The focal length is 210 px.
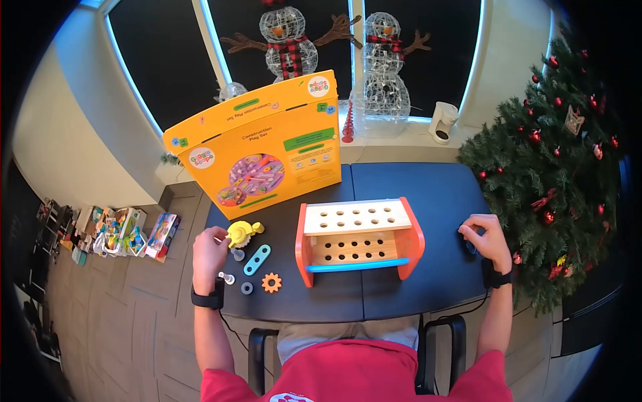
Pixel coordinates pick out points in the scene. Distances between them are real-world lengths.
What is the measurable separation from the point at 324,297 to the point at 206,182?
1.364 ft

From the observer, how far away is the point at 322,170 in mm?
584

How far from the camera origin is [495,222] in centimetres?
28.3

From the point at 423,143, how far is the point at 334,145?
1.008m

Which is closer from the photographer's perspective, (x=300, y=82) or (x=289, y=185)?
(x=300, y=82)

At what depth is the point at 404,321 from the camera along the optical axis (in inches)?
18.79

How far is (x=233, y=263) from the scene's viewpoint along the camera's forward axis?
1.745 ft

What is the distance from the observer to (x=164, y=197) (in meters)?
1.426

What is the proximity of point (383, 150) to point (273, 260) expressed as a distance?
1.049m

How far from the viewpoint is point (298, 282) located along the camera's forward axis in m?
0.499

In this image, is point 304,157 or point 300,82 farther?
point 304,157

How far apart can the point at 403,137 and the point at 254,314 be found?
4.236 ft

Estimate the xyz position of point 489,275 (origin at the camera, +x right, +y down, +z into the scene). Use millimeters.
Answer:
(376, 152, 315)

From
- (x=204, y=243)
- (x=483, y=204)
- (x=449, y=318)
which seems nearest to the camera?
(x=204, y=243)

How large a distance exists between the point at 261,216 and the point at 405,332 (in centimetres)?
54.7

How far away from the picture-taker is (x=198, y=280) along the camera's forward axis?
324mm

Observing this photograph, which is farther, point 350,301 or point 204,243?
point 350,301

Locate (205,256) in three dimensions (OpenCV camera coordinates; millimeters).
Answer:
(-214, 94, 338)

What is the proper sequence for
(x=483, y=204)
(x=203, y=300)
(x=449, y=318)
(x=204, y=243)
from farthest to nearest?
(x=483, y=204) > (x=449, y=318) > (x=204, y=243) > (x=203, y=300)

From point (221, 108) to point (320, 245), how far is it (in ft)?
1.325

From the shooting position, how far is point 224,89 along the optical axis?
3.039ft

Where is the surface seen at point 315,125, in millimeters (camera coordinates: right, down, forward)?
(-6, -188, 454)

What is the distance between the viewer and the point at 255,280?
0.503 m
